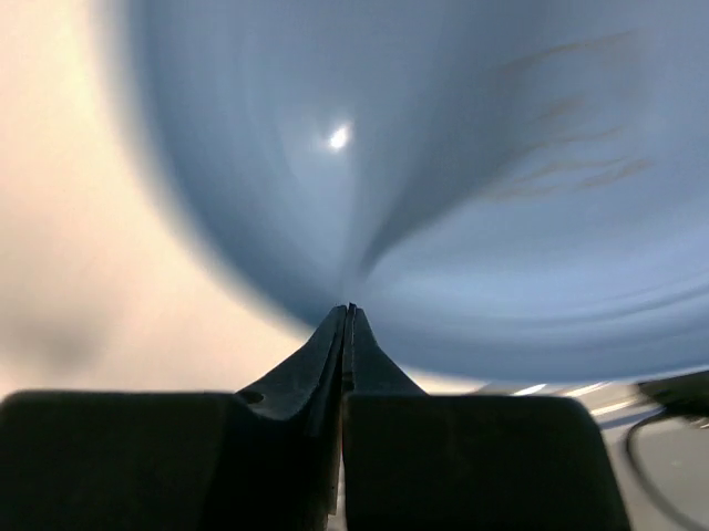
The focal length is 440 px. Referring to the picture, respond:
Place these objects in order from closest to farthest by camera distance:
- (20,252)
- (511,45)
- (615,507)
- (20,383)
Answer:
1. (615,507)
2. (511,45)
3. (20,252)
4. (20,383)

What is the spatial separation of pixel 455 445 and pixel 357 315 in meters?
0.103

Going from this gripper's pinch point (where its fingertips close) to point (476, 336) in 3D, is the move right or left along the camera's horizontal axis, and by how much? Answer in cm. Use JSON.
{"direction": "right", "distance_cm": 5.5}

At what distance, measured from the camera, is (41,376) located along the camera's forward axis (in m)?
0.292

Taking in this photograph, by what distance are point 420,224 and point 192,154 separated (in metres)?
0.077

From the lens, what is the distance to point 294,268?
0.174 m

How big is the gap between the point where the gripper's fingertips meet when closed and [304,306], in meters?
0.049

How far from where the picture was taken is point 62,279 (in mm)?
198

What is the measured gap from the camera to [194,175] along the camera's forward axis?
14.2cm

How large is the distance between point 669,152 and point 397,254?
0.088m

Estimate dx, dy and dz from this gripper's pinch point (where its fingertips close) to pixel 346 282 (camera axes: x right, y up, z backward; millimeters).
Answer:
(-2, 11, -26)

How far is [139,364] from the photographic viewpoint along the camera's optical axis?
0.260 meters

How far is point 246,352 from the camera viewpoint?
23.3 cm

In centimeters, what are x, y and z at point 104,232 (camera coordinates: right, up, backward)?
(-10.1, 1.2, -16.9)

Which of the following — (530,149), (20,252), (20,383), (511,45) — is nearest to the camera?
(511,45)

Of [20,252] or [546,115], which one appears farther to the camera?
[20,252]

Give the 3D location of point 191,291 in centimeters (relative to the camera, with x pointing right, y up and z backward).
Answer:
(-7.7, -1.3, -19.4)

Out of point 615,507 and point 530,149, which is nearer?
point 615,507

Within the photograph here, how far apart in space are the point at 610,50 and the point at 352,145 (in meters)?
0.068

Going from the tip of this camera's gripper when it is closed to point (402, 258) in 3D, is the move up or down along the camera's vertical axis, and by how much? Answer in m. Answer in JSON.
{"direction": "up", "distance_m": 0.020}

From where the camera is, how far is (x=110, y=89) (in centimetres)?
12.1

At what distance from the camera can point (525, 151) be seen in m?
0.123

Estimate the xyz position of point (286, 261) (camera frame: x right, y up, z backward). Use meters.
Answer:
(-0.030, 0.001, -0.171)

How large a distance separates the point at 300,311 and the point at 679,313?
15.4 centimetres

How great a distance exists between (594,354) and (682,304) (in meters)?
0.038

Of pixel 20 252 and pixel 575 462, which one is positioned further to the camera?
pixel 20 252

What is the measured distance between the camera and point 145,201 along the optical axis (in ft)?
0.505
